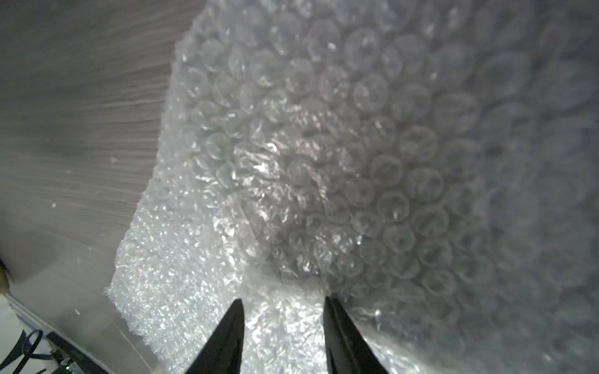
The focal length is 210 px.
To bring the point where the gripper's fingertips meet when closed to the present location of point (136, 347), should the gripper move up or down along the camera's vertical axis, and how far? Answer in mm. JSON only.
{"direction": "down", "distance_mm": 107}

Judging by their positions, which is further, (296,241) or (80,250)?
(80,250)

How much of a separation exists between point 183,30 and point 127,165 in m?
0.078

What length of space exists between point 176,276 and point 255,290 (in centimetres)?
5.8

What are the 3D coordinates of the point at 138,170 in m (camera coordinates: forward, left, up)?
(0.114, 0.083, 0.009)

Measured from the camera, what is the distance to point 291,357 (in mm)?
112

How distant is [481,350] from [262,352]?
10.1 cm

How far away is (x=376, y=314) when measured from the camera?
0.271 feet

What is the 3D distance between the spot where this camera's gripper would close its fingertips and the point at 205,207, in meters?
0.059

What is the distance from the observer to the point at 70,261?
0.683ft

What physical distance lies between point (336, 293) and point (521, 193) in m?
0.066

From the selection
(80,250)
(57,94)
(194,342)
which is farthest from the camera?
(80,250)

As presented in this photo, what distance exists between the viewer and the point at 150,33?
8.1 centimetres

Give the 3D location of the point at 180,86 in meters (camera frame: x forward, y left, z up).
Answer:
(0.082, 0.043, 0.037)

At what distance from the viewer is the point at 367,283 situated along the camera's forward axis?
80 mm

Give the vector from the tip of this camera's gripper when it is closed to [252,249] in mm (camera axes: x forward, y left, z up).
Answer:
(1, 19, 25)

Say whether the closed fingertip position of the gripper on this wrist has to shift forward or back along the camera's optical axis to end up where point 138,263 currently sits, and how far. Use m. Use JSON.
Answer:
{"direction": "forward", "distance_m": 0.050}

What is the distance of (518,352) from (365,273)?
0.050 m

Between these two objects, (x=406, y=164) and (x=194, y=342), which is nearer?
(x=406, y=164)

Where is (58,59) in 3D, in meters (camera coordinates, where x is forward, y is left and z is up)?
(0.110, 0.123, 0.064)

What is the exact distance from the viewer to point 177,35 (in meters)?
0.076

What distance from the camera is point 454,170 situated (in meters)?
0.059

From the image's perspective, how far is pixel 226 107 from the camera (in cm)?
7.7

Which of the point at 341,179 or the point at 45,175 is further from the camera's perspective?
the point at 45,175

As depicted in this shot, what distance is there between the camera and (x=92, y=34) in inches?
3.71

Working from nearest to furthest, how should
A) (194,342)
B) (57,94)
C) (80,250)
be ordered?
(57,94) < (194,342) < (80,250)

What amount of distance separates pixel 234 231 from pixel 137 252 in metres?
0.092
